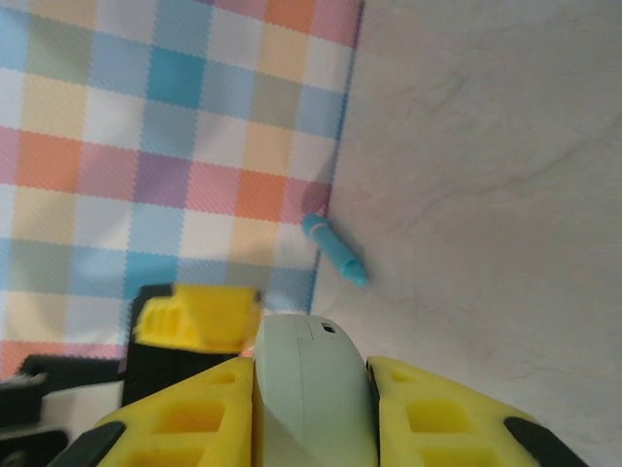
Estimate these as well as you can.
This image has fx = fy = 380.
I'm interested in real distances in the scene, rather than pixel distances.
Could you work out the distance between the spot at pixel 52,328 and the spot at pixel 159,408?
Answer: Around 0.725 m.
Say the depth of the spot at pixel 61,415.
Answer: Around 0.182 m.
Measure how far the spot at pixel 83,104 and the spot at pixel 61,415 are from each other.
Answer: Around 0.578 m.
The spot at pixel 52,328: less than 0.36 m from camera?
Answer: No.
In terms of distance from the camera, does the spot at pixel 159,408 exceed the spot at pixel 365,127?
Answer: No.
